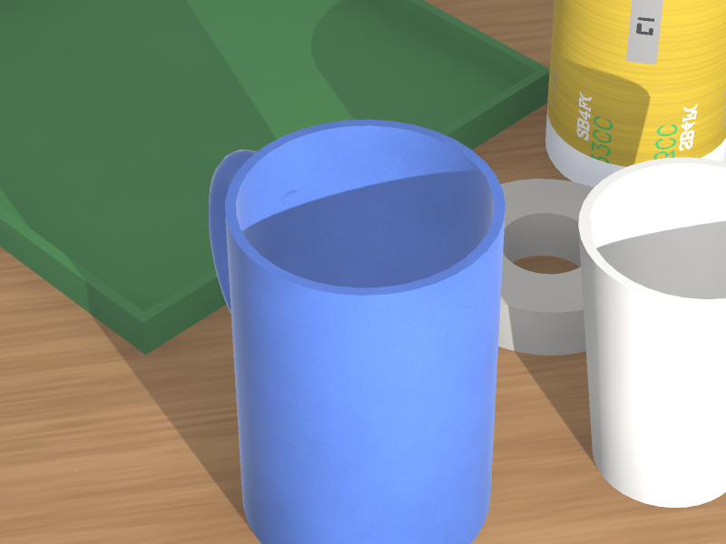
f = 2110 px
Which is nearer in depth, the mug at x=366, y=364 or the surface at x=695, y=34? Answer: mug at x=366, y=364
Between the surface at x=456, y=209 and the surface at x=251, y=138, which is at greater depth? Answer: surface at x=251, y=138
Depth reading at the surface at x=179, y=262 in mm? Answer: 727
Hey, which is nearer the camera, the surface at x=549, y=20 or the surface at x=100, y=353? Answer: surface at x=100, y=353
Along the viewing direction, how far away is the surface at x=163, y=16 in mm? Answer: 842
Length of the straight line joining the mug at x=366, y=364 and the surface at x=251, y=138 in mm? Answer: 235
